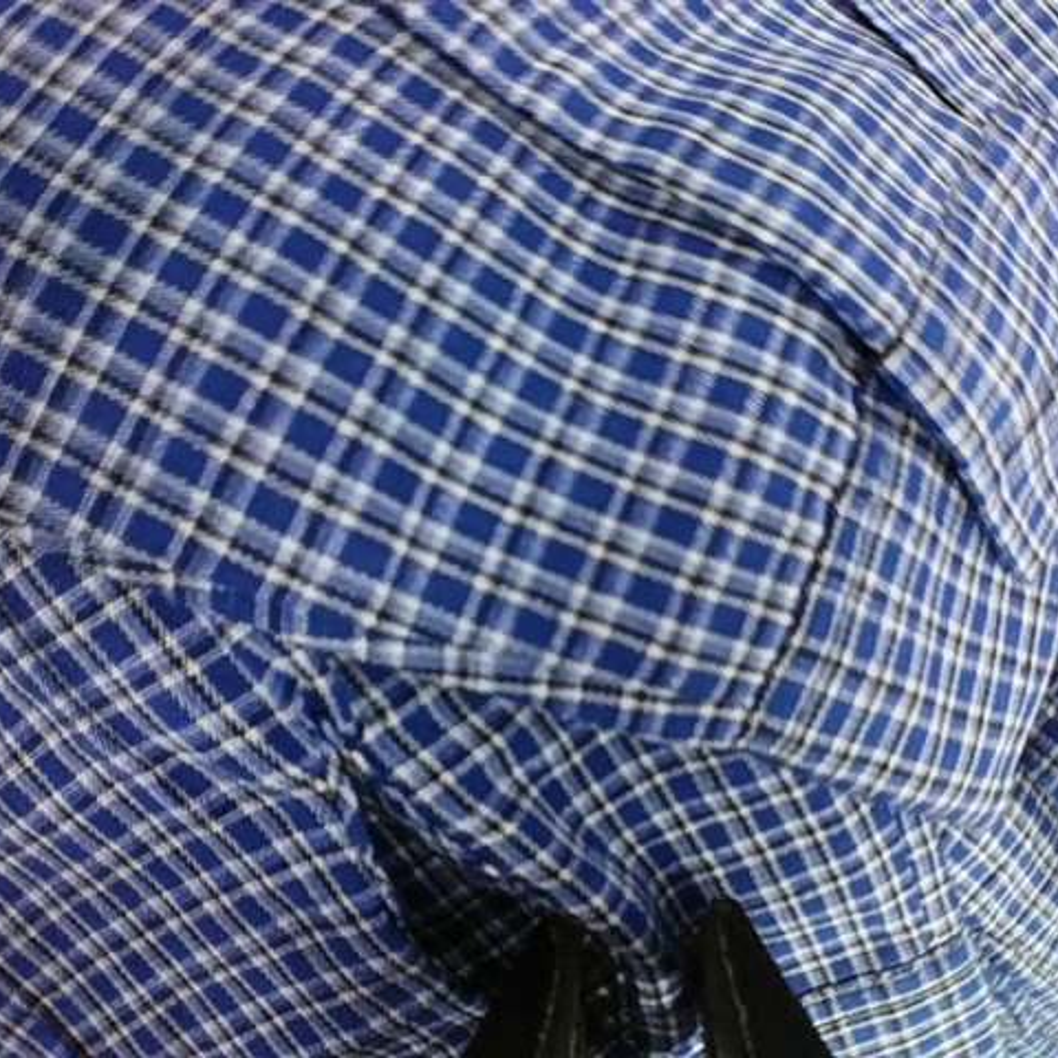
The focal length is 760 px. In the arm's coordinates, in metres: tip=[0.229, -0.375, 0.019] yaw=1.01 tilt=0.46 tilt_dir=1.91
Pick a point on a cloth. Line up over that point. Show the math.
Cloth: pixel (611, 468)
Going straight down, the gripper lands at: (642, 932)
Error right in the picture ≈ -0.004 m
Error up in the picture ≈ 0.061 m
Picture right, in the arm's axes = (cos(yaw), sin(yaw)) = (cos(1.01), sin(1.01)) = (0.532, 0.847)
Picture up, in the arm's axes = (-sin(yaw), cos(yaw)) = (-0.847, 0.532)
Move = error right · picture right + error up · picture up = -0.004 · (0.532, 0.847) + 0.061 · (-0.847, 0.532) = (-0.054, 0.029) m
Target = tip + move = (0.229, -0.375) + (-0.054, 0.029) = (0.175, -0.346) m
Length of the move = √((-0.054)² + 0.029²) = 0.061 m
Lined up before the move (within 0.02 m)? 0.061 ≥ 0.02, so no
